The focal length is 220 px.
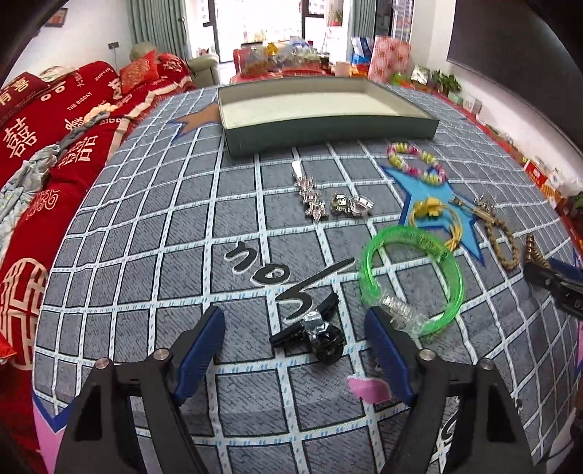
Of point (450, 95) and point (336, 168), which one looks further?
point (450, 95)

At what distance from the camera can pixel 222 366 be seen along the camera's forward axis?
4.12 inches

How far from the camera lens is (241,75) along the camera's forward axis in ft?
3.039

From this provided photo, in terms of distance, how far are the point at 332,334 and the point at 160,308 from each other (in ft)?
0.348

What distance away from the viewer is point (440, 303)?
124mm

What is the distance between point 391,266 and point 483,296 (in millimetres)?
84

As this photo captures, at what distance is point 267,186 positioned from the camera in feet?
0.607

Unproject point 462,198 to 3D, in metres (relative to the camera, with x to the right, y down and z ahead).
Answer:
(0.178, -0.054, 0.185)

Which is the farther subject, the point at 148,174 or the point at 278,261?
the point at 148,174

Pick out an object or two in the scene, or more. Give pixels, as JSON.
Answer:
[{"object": "green bangle", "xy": [412, 277]}, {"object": "bronze coil bracelet", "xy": [536, 252]}]

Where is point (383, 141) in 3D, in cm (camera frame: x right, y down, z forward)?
(10.9, -13.3, 23.8)

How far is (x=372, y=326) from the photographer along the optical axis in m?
0.103

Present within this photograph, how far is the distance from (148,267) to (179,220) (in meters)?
0.046

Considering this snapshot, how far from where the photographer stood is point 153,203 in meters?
0.179

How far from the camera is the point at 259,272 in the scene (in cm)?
13.8

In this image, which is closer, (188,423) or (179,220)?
(188,423)

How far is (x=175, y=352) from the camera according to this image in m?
0.071
